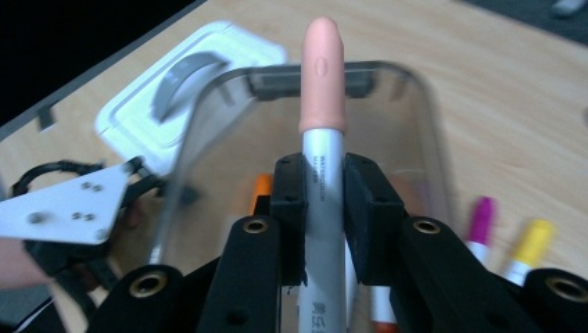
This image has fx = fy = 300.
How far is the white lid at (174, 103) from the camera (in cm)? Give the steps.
Physical span: about 24.8 cm
Edges: (119, 155), (250, 32)
Span in the image = sqrt((250 - 119)^2 + (155 - 32)^2) = 180 px
Distance from the camera = focal length * physical span / span in the image = 300 * 24.8 / 180 = 41.3 cm
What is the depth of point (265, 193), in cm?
29.7
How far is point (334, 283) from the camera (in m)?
0.090
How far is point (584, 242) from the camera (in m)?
0.254
